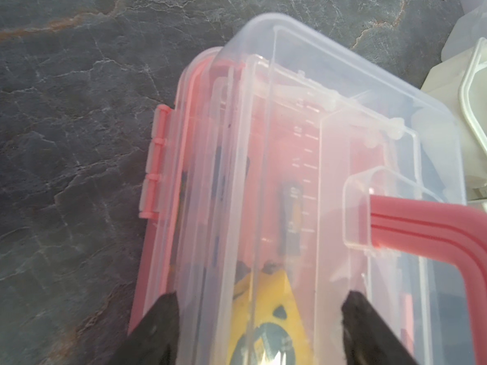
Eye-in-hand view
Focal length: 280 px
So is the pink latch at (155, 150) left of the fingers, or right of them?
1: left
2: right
1
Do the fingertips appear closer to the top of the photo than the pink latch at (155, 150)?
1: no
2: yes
1
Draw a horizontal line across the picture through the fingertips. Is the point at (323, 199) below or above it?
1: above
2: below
1
